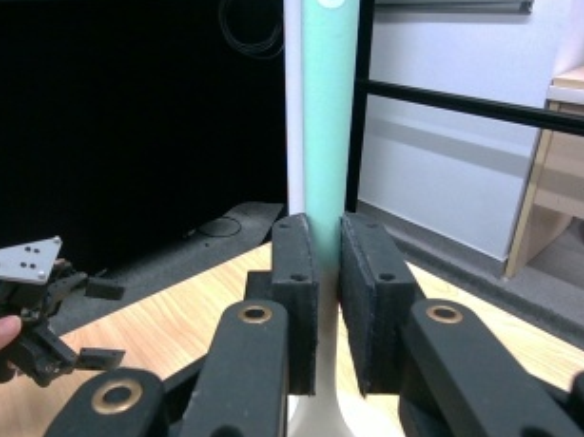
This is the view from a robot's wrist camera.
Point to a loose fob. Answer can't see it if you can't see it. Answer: can't see it
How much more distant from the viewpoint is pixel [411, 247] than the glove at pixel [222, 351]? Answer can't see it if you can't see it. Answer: can't see it
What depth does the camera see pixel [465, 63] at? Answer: 1.40 metres
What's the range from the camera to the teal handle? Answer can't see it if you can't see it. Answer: 0.09 metres
